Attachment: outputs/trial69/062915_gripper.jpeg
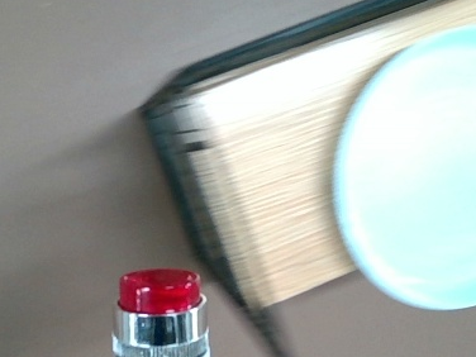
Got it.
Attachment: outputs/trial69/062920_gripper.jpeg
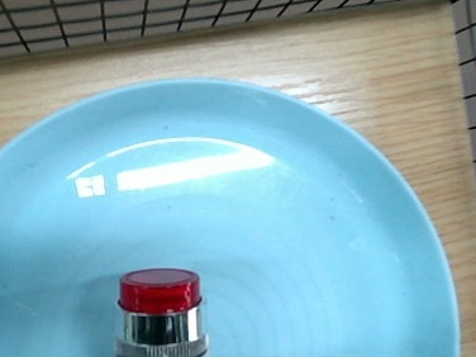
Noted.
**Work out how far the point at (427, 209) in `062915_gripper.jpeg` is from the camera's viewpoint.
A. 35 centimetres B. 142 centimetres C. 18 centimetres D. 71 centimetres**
A

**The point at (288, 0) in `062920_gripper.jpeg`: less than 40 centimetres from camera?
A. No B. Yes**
B

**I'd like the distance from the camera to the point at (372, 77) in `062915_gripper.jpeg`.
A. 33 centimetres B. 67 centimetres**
A

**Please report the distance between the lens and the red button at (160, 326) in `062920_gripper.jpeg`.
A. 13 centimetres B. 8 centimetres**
A

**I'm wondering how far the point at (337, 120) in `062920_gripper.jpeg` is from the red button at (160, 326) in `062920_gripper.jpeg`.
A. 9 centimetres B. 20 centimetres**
A

